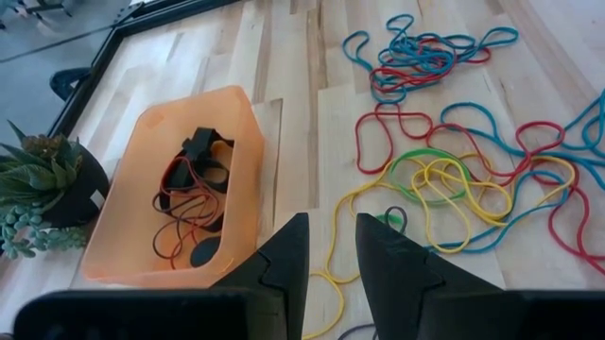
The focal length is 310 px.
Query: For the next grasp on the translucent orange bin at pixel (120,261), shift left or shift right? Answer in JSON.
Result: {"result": "left"}
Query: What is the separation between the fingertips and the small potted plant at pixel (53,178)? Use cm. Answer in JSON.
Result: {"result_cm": 31.5}
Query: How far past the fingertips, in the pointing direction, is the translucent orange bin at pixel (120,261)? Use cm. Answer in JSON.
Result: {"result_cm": 12.9}
